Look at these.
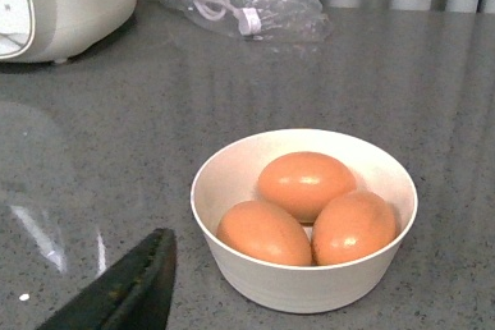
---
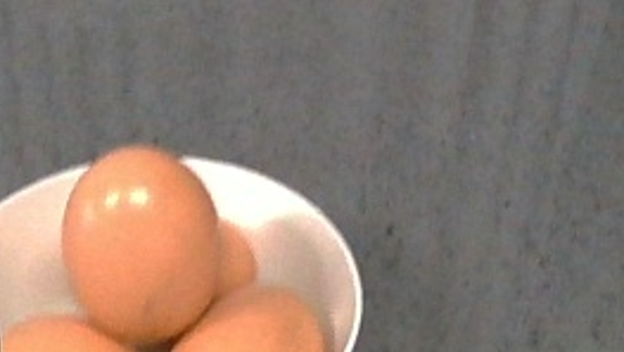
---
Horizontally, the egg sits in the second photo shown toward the left.
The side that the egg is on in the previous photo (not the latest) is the right.
